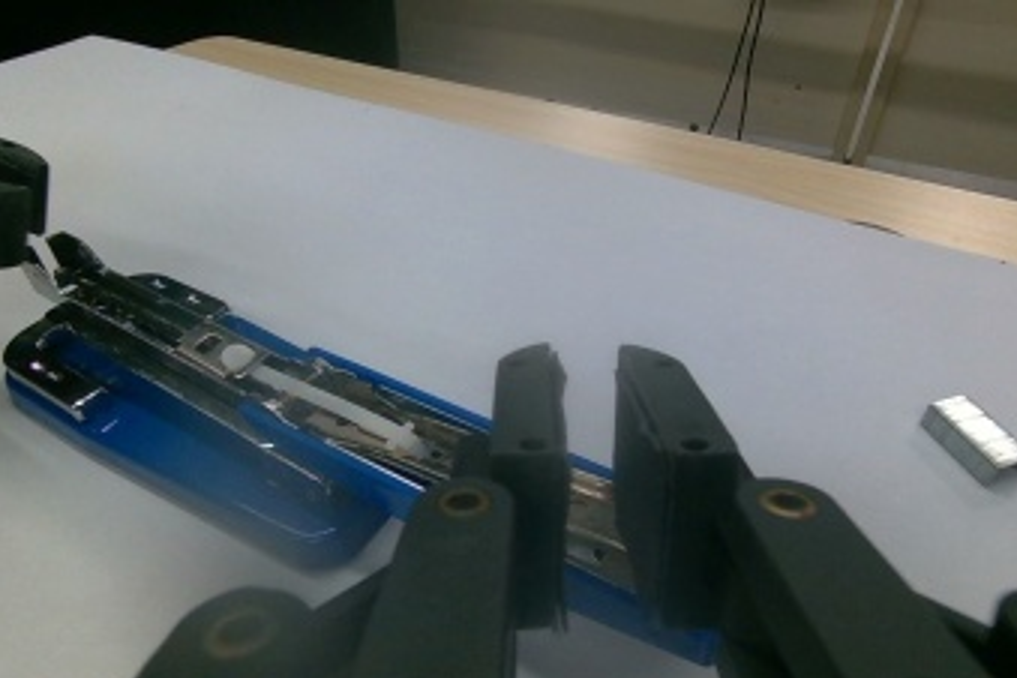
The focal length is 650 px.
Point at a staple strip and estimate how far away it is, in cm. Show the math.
Position in the image: (982, 442)
Endpoints: (955, 460), (995, 420)
Size in pixels = √((995 − 955)² + (460 − 420)²) = 57 px
Actual size ≈ 1.5 cm
Distance = focal length × actual size / size in pixels = 650 × 1.5 / 57 = 17.1 cm
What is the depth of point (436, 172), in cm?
30.3
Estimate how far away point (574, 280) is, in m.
0.24
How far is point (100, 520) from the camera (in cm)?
16.4
